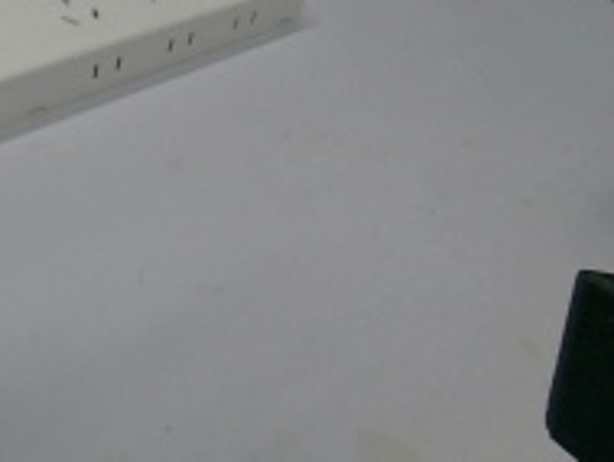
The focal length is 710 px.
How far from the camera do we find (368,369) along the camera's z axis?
0.25 meters

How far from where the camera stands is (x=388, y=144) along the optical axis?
0.35 m

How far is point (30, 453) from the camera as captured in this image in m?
0.19

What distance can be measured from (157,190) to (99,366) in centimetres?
8.5

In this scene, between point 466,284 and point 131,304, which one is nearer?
point 131,304

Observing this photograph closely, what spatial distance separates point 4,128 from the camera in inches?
10.78

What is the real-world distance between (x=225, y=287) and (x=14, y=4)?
0.512ft

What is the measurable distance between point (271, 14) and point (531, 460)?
245mm

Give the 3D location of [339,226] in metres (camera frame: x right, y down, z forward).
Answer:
(0.012, -0.002, 0.297)

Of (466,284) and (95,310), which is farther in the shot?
(466,284)

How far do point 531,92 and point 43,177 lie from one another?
279 millimetres

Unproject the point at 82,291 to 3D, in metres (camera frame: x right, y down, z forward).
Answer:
(-0.077, 0.020, 0.233)

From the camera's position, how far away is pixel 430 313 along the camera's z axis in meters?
0.28

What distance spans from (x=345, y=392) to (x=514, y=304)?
93 mm

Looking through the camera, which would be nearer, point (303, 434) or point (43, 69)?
point (303, 434)

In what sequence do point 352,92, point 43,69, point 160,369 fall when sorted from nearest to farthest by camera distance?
1. point 160,369
2. point 43,69
3. point 352,92

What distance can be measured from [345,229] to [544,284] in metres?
0.09

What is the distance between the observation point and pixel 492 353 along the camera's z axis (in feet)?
0.92

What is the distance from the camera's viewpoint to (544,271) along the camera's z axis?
32.2 centimetres

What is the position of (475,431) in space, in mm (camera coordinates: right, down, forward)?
(57, 69, 252)

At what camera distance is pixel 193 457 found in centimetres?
20.9

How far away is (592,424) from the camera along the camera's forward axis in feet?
0.31

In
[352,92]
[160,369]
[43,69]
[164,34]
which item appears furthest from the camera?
[352,92]
